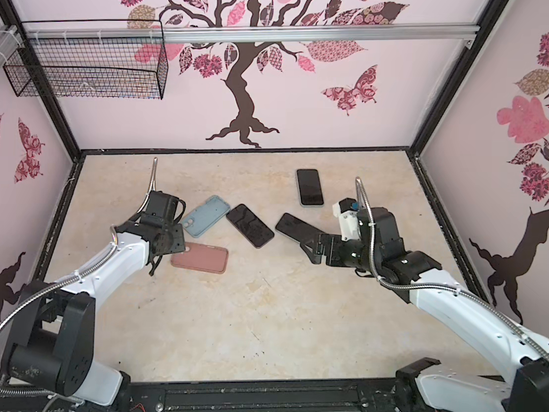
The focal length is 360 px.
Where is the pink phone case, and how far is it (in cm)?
(309, 192), 114.0 cm
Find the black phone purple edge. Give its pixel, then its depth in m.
(257, 237), 1.001 m
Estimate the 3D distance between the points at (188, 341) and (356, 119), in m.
0.858
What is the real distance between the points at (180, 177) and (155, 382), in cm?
59.3
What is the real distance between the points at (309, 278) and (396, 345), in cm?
24.4
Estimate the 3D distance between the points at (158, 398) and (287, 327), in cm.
32.4
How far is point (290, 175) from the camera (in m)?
1.173
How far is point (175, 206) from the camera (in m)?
0.751
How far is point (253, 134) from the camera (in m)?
1.240
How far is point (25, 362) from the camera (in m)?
0.440
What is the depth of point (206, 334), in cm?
85.4
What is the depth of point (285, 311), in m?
0.887
